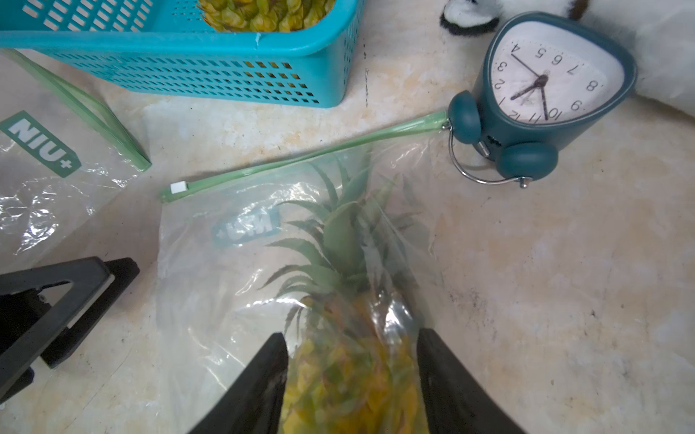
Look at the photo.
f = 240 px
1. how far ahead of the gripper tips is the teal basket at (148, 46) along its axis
135 mm
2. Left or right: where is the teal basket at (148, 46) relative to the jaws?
Left
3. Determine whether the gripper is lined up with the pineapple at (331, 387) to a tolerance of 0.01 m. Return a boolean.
False
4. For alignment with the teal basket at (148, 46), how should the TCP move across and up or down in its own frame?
Left by 142 mm, then up by 110 mm
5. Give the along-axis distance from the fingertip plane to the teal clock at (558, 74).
122 mm
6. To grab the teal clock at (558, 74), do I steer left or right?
Right
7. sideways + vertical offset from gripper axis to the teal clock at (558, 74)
Right by 138 mm, then up by 93 mm
